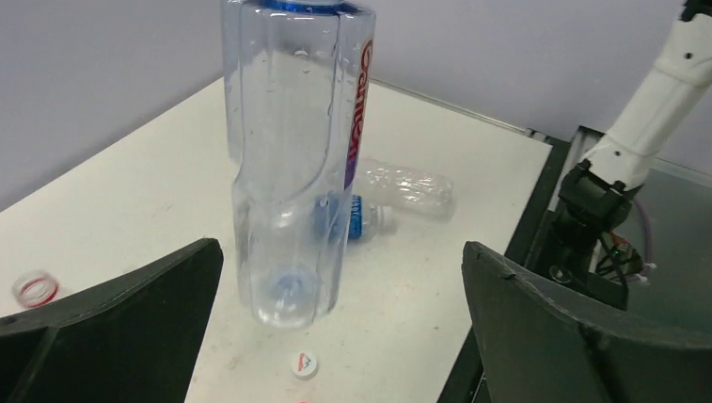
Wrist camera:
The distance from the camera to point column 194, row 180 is 0.694 m.
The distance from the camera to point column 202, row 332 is 0.133 m.
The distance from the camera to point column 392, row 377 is 0.480 m.
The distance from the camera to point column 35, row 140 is 0.644 m.
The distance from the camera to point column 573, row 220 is 0.572 m.
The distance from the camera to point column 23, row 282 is 0.369 m.
